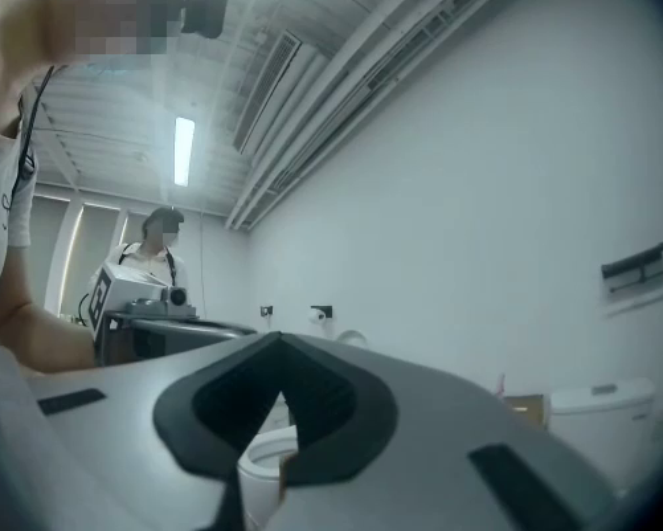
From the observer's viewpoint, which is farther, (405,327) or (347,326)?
(347,326)

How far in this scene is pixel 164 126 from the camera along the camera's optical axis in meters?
1.327

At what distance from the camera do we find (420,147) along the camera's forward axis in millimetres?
1129

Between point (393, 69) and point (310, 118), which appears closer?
point (393, 69)

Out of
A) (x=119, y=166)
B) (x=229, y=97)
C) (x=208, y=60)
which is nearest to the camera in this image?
(x=208, y=60)

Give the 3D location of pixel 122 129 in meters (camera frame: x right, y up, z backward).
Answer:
(-2.237, 1.433, -1.126)

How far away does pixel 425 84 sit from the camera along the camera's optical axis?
103.8cm

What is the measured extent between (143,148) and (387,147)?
270.8 centimetres

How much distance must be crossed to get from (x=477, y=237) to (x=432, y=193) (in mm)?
360

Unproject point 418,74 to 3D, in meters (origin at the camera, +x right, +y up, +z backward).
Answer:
(0.720, 1.359, -1.061)

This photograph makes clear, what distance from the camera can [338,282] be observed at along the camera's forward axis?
1663mm

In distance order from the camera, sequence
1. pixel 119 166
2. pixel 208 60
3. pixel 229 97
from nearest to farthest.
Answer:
pixel 208 60 → pixel 229 97 → pixel 119 166

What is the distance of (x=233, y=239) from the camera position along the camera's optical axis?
11.238 ft

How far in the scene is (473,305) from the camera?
3.011 feet

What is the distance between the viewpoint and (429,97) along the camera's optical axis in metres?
1.036

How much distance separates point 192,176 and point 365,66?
8.317 feet

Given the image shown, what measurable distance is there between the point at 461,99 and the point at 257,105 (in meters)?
1.545

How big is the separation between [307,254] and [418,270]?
45.55 inches

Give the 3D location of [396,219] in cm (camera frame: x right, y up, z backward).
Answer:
(42.9, 29.3, -127.8)

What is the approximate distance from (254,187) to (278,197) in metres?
0.358

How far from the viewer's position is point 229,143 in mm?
1811

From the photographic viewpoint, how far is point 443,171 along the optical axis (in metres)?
1.028

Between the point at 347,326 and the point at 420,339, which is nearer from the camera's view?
the point at 420,339
